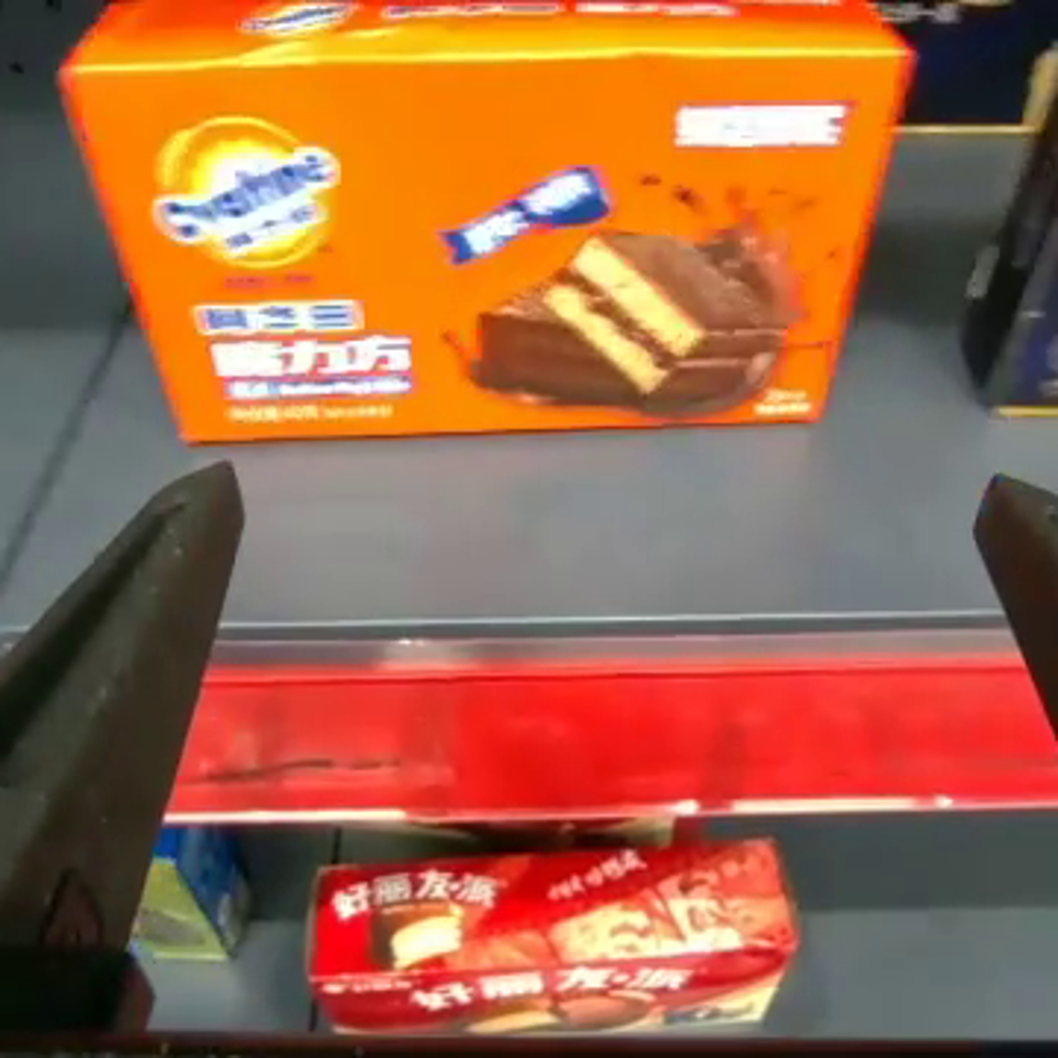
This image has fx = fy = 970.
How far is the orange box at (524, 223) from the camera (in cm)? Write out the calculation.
True size ≈ 17.2 cm
Opposite edges: (107, 223), (868, 223)
Apparent size = 868 − 107 = 761 px
Distance = focal length × true size / apparent size = 970 × 17.2 / 761 = 21.9 cm
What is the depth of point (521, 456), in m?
0.259
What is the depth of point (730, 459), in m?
0.258
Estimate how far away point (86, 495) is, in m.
0.252
